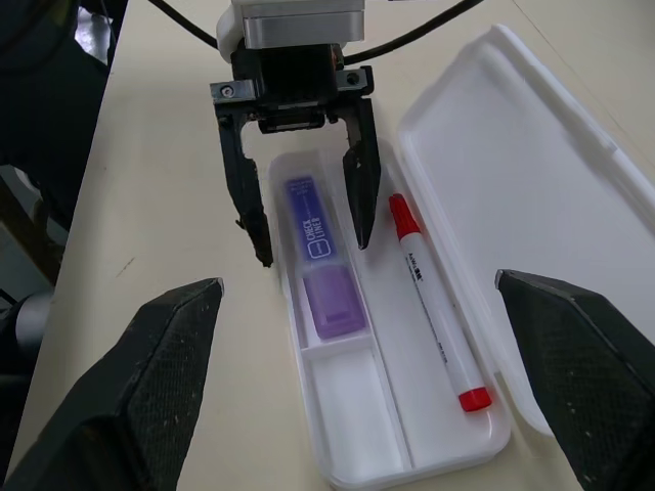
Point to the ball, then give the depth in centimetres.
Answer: There isn't a ball in this view.
